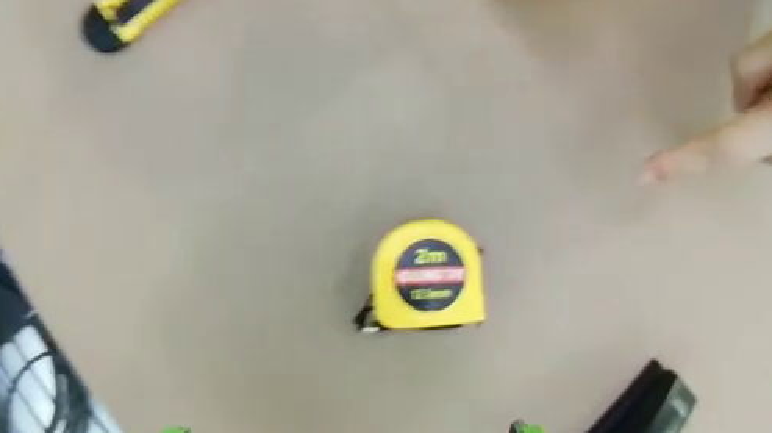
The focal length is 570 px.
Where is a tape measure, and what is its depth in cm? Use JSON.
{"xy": [428, 263], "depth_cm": 29.7}
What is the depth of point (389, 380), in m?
0.327
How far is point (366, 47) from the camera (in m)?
0.307
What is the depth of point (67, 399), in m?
0.466
